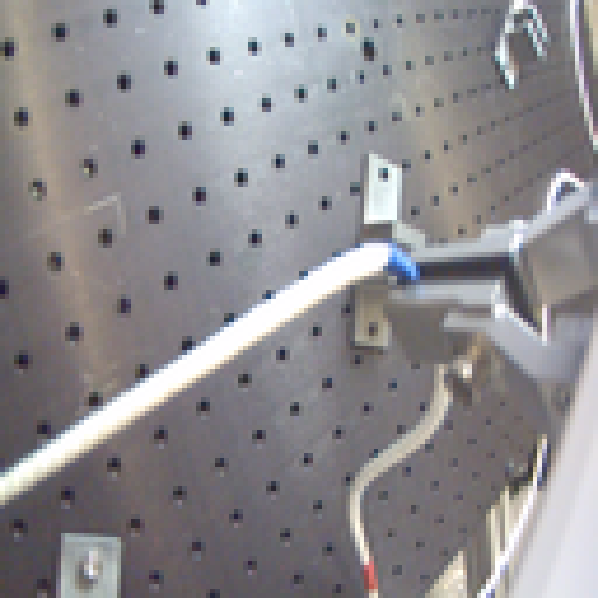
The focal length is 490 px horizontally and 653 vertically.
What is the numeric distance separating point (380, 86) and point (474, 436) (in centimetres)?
21.9

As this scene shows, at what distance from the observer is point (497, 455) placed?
0.402 metres

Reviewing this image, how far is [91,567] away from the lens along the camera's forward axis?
19.5 centimetres

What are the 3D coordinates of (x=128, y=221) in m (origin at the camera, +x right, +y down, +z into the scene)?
(-0.079, -0.027, 0.212)

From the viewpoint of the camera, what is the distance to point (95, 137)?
202 mm

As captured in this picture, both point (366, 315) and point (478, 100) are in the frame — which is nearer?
point (366, 315)

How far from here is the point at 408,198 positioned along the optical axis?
1.061 feet

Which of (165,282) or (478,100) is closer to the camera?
(165,282)

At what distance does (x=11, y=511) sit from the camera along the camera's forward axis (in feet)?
0.589

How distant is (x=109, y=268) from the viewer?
207mm

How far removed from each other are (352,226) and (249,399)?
101 millimetres

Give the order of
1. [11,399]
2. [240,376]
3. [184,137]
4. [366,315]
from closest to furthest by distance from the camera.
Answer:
[11,399], [184,137], [240,376], [366,315]

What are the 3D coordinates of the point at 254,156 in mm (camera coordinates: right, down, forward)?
(-25, -57, 251)

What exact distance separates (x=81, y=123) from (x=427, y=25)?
255 millimetres

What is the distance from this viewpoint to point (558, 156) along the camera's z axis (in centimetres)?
47.7

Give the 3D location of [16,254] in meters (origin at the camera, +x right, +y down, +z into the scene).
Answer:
(-0.120, -0.015, 0.182)

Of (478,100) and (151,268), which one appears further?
(478,100)

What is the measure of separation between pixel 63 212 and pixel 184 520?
125 millimetres

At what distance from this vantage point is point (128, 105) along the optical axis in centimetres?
21.0

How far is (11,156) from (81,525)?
12.6 centimetres

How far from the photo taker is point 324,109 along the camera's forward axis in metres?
0.279

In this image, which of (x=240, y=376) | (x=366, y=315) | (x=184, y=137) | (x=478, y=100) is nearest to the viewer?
(x=184, y=137)

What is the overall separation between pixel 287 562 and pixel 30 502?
14.5cm
